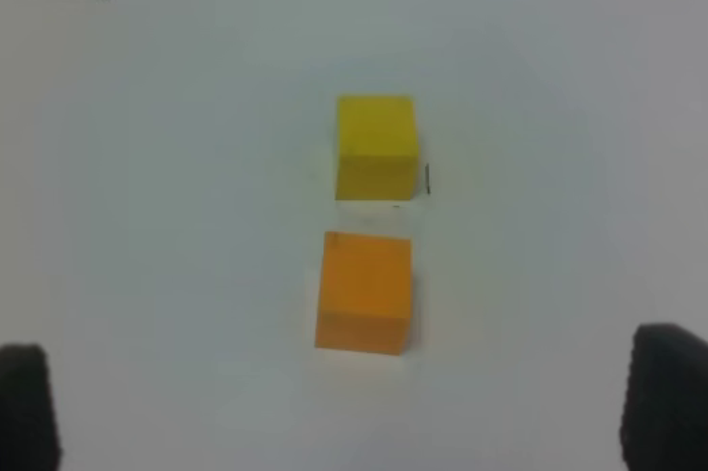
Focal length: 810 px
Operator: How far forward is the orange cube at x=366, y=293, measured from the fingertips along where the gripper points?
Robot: 0.209 m
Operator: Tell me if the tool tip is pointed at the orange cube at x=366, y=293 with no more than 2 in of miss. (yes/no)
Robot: no
